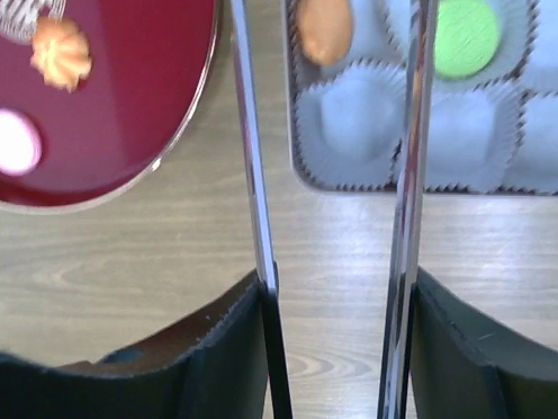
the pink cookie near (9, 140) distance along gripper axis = 18.4 cm
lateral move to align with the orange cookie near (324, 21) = 0.6 cm to the left
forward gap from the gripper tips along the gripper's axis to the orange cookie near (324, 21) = 17.0 cm
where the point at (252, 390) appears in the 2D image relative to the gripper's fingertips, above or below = below
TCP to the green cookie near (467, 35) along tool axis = 16.7 cm
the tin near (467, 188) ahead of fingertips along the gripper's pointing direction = 10.5 cm
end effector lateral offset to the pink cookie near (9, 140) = 24.3 cm to the left
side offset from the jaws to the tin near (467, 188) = 7.7 cm to the right
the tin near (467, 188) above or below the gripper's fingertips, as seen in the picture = above
